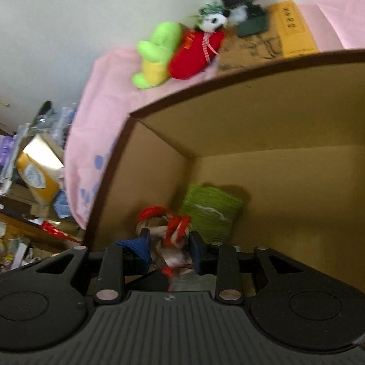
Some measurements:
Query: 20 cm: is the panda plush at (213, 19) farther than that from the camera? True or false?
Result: true
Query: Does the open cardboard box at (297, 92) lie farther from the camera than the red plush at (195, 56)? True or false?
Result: false
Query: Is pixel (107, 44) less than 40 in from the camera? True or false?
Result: true
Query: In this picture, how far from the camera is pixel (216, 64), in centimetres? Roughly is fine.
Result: 35
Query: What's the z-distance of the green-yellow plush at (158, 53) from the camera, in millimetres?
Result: 369
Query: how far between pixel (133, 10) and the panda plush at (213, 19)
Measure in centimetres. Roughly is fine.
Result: 24
